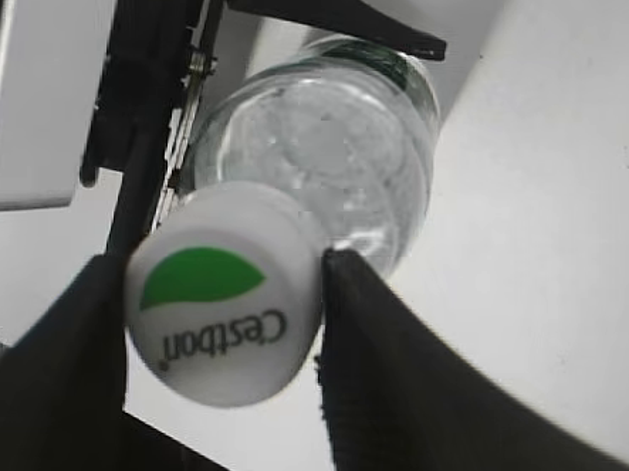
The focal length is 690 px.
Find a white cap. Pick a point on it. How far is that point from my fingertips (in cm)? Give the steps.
Where the fingertips would meet: at (226, 308), depth ≈ 12.1 cm
White cap: at (223, 308), depth ≈ 10.6 cm
Ahead = object depth - fingertip depth = 10.6 - 12.1 = -1.5 cm
Right of the fingertips ≈ 0.0 cm
Down from the fingertips ≈ -0.3 cm
Distance = sqrt(ahead^2 + right^2 + down^2) = sqrt((-1.5)^2 + 0.0^2 + (-0.3)^2) = 1.5 cm
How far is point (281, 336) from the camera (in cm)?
10.6
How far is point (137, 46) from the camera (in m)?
0.200
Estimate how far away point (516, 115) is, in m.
0.248
